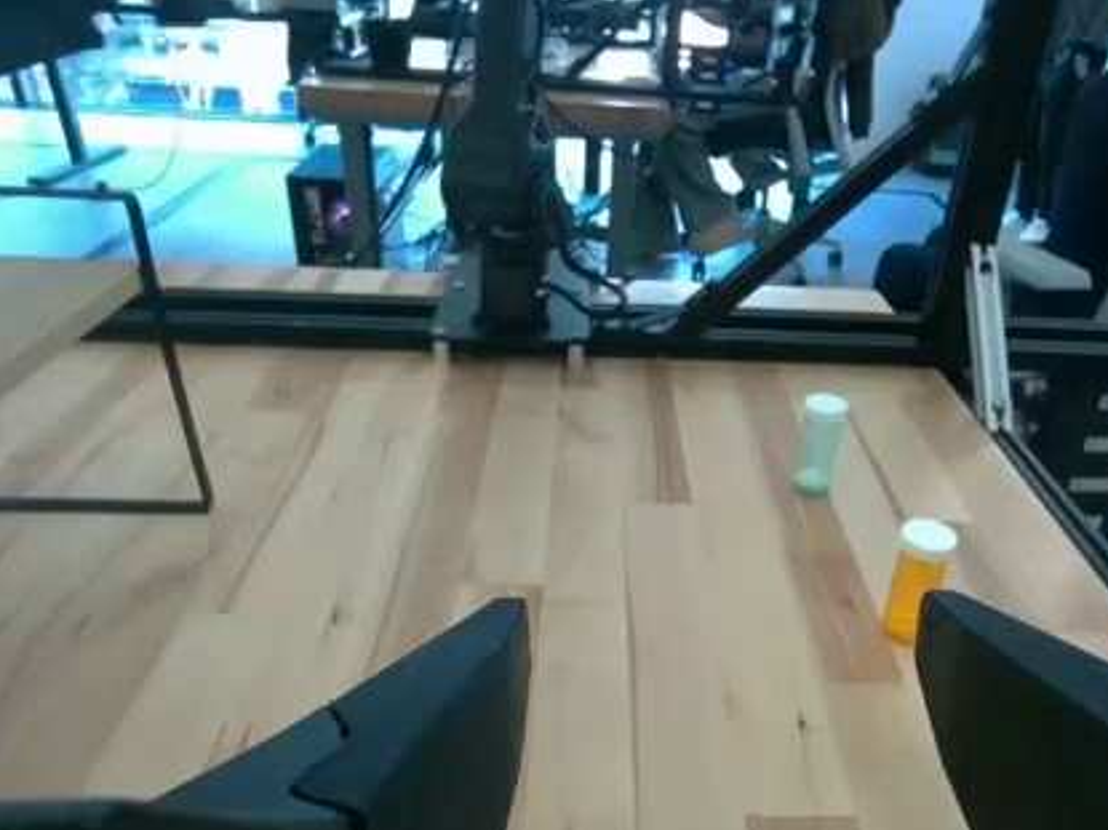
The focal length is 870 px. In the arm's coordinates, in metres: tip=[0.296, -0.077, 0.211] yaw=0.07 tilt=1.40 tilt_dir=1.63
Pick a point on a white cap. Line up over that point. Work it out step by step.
White cap: pixel (930, 537)
Spot straight below the gripper: below the picture
Offset right in the picture ≈ 0.140 m
Offset up in the picture ≈ 0.267 m
Picture right, in the arm's axes = (cos(yaw), sin(yaw)) = (cos(0.07), sin(0.07)) = (0.998, 0.070)
Picture up, in the arm's axes = (-sin(yaw), cos(yaw)) = (-0.070, 0.998)
Move = offset right × picture right + offset up × picture up = 0.140 × (0.998, 0.070) + 0.267 × (-0.070, 0.998) = (0.121, 0.276) m
New position = tip + move = (0.296, -0.077) + (0.121, 0.276) = (0.417, 0.199) m
Distance to move = √(0.121² + 0.276²) = 0.301 m
Lined up before moving (within 0.02 m)? 0.301 ≥ 0.02, so no
